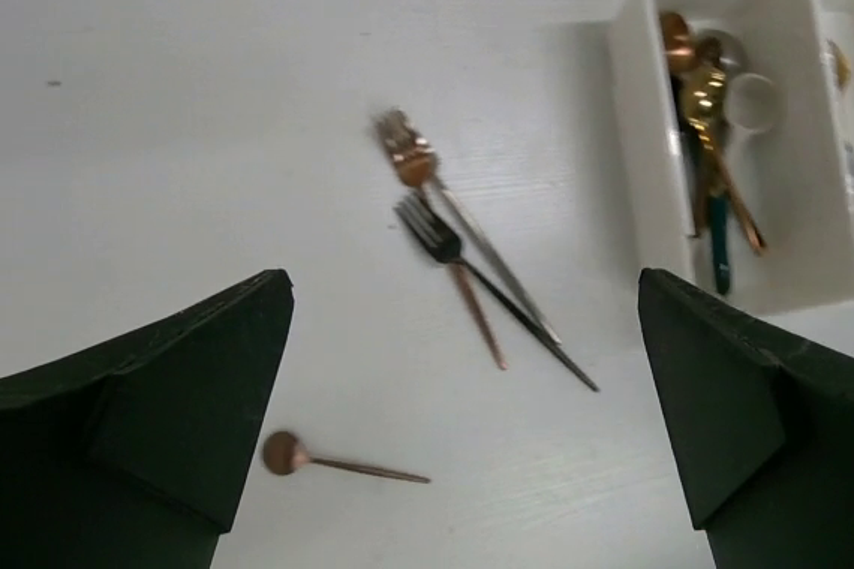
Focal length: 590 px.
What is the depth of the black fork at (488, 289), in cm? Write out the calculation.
Physical size ≈ 18.2 cm
Opposite edges: (401, 202), (563, 364)
Apparent size = √((563 - 401)² + (364 - 202)²) = 229 px
Depth = focal length · physical size / apparent size = 590 · 18.2 / 229 = 46.9 cm
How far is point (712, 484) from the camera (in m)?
0.100
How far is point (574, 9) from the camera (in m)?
0.503
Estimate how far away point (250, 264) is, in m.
0.425
